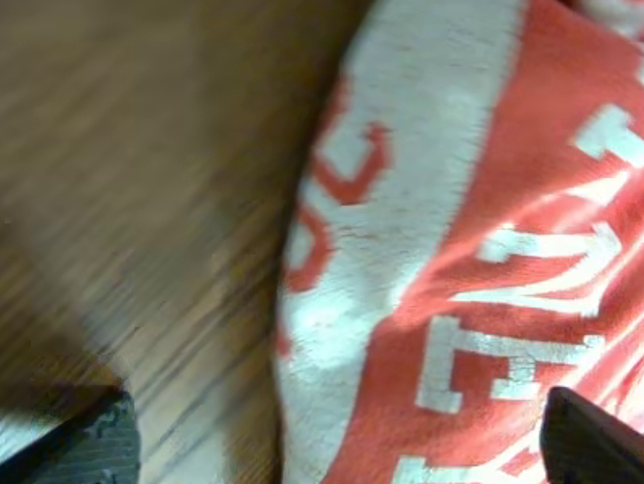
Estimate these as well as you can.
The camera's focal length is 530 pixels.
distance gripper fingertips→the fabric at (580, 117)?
65 mm.
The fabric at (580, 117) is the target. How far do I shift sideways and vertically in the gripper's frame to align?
Right: 37 mm, then up: 53 mm.
